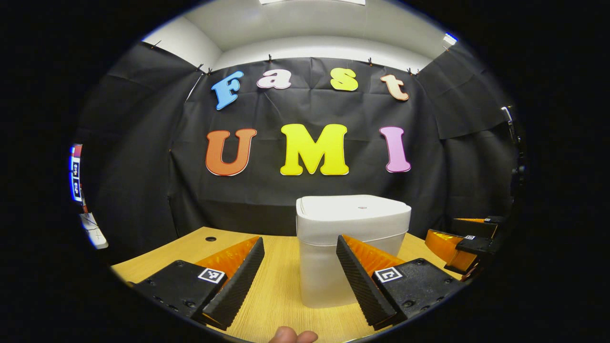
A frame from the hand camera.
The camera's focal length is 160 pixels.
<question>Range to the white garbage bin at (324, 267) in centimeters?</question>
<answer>20.8 centimeters</answer>
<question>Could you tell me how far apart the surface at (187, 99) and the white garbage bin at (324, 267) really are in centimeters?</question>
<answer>126.0 centimeters</answer>
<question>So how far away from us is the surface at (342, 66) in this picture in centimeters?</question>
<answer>82.9 centimeters</answer>
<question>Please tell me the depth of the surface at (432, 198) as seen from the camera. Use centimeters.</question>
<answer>62.6 centimeters</answer>
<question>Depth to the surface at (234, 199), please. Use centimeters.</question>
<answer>71.6 centimeters</answer>
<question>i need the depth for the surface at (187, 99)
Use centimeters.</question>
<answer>70.9 centimeters</answer>
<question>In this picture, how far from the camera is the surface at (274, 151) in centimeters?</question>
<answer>79.9 centimeters</answer>
